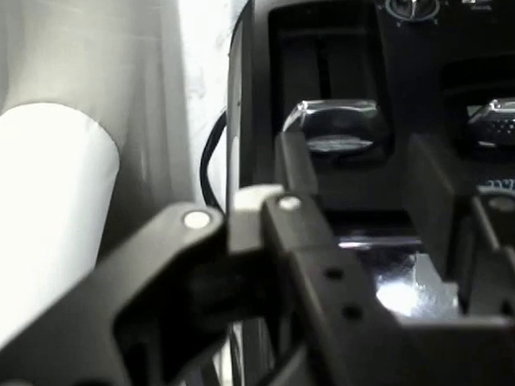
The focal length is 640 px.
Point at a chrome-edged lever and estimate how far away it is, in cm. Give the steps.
Location: (345, 127)
Edges: (282, 126), (388, 126)
Apparent span = 388 − 282 = 106 px
Real span ≈ 4.7 cm
Distance from the camera = focal length × real span ÷ apparent span = 640 × 4.7 ÷ 106 = 28.4 cm
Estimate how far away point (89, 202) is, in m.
0.400
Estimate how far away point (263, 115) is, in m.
0.300
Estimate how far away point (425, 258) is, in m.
0.256
